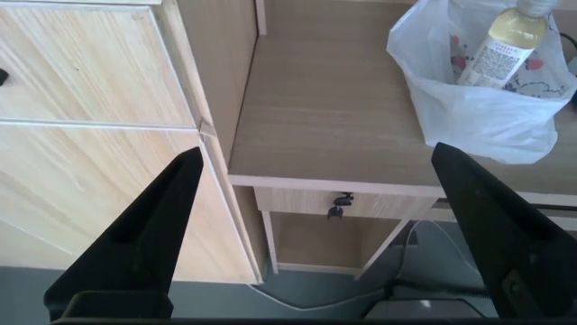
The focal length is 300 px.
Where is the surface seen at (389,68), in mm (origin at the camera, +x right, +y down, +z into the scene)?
(177, -176, 520)

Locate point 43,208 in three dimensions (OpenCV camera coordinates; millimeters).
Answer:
(-411, 64, 512)

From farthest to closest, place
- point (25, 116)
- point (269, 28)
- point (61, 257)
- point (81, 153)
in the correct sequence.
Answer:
point (61, 257) → point (269, 28) → point (81, 153) → point (25, 116)

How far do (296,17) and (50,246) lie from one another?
2.500ft

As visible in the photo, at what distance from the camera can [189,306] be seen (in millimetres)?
938

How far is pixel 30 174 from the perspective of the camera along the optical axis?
0.41 meters

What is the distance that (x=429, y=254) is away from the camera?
1.02 m

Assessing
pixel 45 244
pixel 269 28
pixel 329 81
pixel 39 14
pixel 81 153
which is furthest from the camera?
pixel 45 244

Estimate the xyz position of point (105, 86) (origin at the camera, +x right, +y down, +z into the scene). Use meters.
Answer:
(-0.159, -0.074, 0.265)

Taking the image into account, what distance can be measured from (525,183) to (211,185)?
412 millimetres

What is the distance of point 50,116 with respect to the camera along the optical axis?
1.002 ft

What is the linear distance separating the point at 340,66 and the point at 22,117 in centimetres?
43.8

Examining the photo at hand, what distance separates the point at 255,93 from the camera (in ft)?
1.58

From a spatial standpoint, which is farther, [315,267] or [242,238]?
[315,267]

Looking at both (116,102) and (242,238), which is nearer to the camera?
(116,102)

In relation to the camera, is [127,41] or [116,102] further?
[116,102]

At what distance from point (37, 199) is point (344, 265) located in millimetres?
745

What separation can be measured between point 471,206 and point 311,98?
0.40 metres

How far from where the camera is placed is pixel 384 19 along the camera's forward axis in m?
0.60

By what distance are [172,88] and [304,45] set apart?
35.7 cm

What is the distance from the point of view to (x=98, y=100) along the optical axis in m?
0.28

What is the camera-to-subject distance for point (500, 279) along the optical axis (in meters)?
0.09

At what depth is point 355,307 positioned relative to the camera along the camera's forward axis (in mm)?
935
